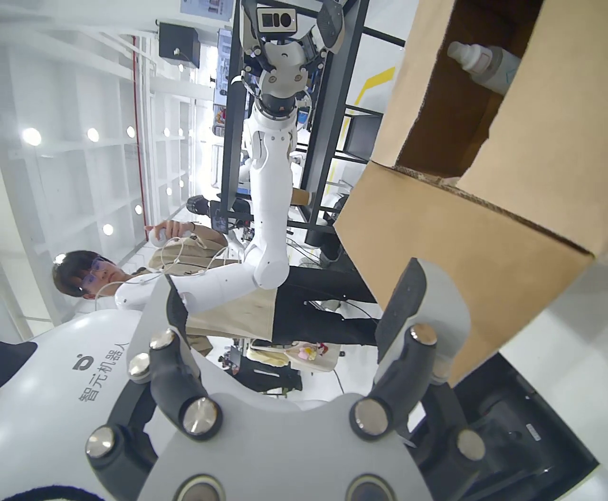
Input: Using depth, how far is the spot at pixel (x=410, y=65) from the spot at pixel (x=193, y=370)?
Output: 37.3 cm
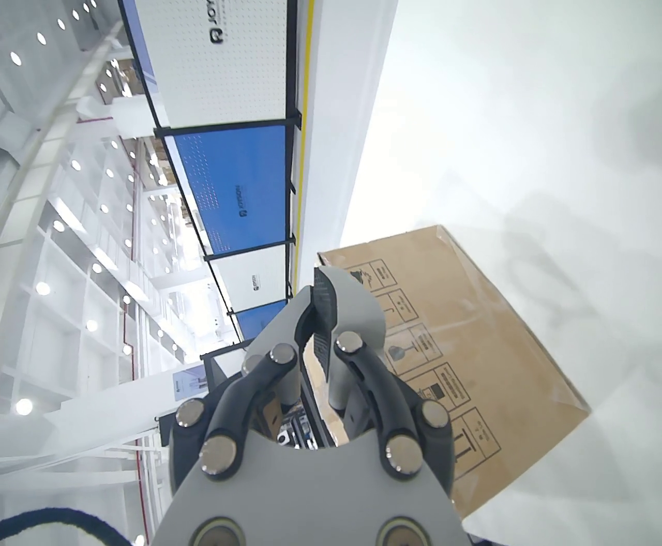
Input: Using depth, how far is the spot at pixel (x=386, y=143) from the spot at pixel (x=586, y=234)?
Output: 26.8 cm
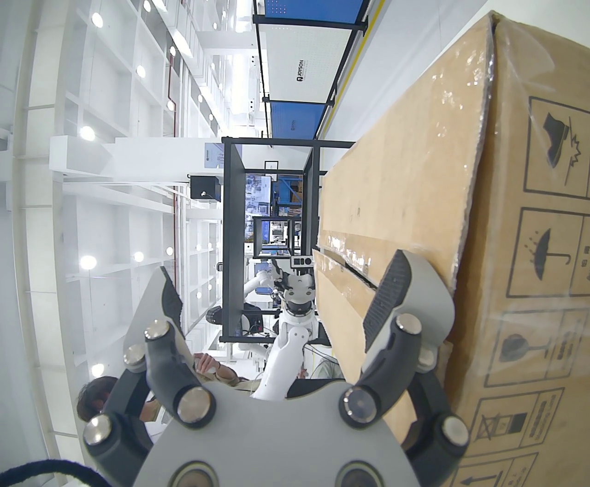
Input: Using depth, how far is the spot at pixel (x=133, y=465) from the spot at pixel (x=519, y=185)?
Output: 13.7 cm
